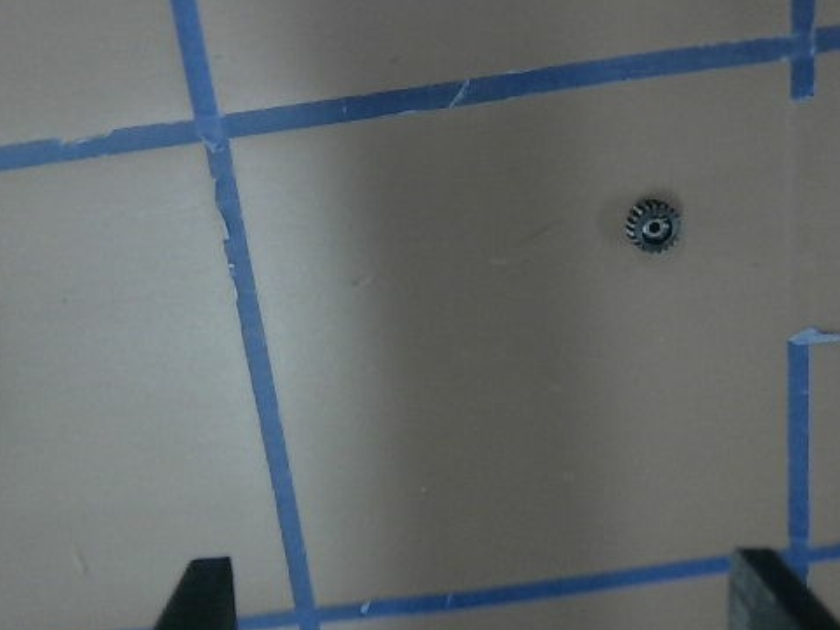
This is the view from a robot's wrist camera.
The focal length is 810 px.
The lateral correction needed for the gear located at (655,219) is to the right.
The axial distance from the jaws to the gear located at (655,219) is 19 centimetres.
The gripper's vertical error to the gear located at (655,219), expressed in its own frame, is 6 centimetres up.
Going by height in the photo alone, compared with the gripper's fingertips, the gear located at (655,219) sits higher.
